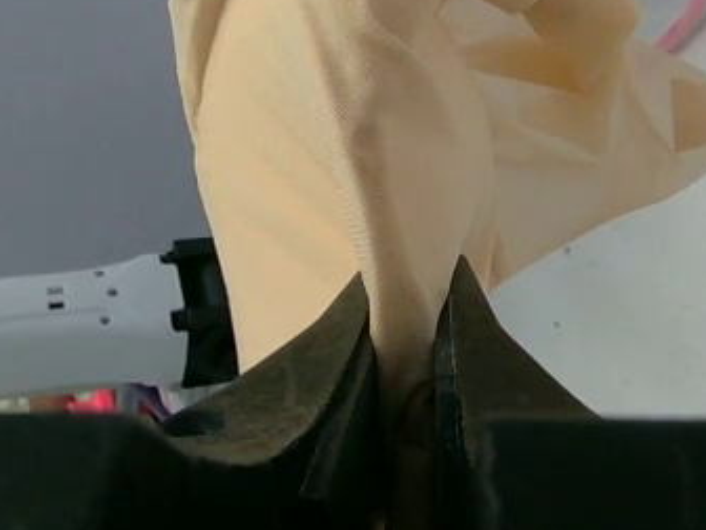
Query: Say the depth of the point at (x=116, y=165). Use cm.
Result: Its depth is about 76.8 centimeters.
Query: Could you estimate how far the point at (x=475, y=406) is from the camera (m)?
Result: That's 0.081 meters.
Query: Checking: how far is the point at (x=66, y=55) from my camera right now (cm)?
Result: The depth is 69.6 centimeters.
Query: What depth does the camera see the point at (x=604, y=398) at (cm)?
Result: Roughly 38.7 centimeters from the viewpoint.
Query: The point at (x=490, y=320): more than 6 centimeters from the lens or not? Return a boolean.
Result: True
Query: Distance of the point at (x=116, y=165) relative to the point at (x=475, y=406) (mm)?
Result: I'd say 730 millimeters.
